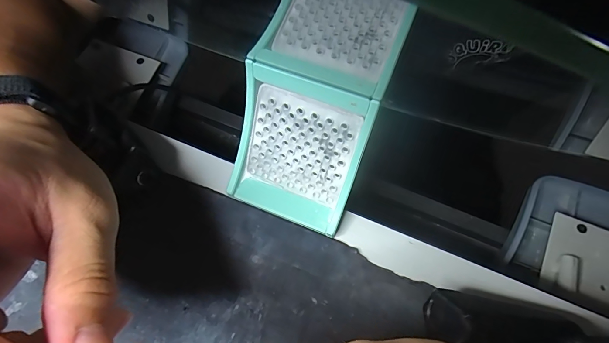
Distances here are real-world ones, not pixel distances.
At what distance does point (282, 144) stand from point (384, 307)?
0.11 m

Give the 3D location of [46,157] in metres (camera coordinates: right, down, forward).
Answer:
(-0.098, -0.005, 0.127)

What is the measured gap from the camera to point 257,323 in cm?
19.3

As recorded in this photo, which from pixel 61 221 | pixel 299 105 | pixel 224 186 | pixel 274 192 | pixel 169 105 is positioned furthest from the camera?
pixel 169 105

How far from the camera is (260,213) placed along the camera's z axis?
0.22 meters

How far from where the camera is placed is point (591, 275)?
0.849 ft

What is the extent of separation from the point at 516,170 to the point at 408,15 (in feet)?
1.38

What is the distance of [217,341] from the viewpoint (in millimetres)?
190

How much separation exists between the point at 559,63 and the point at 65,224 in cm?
37.1

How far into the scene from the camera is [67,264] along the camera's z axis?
0.11 metres

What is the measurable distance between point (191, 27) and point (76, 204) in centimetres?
26.4

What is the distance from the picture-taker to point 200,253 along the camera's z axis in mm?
209

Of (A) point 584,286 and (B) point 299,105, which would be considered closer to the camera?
(B) point 299,105

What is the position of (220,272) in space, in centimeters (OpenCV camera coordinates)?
(-5.2, 6.2, 20.5)

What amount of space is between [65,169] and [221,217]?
10.0 centimetres

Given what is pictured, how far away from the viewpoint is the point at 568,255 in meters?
0.26

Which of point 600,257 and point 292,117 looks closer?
point 292,117

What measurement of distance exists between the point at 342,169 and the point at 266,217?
0.192ft

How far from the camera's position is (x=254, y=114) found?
0.20m

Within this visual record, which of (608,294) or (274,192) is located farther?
(608,294)

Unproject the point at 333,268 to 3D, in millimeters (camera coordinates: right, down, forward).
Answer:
(18, 58, 202)

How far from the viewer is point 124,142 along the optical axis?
198 millimetres

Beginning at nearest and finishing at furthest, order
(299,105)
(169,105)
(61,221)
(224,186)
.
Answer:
(61,221)
(299,105)
(224,186)
(169,105)
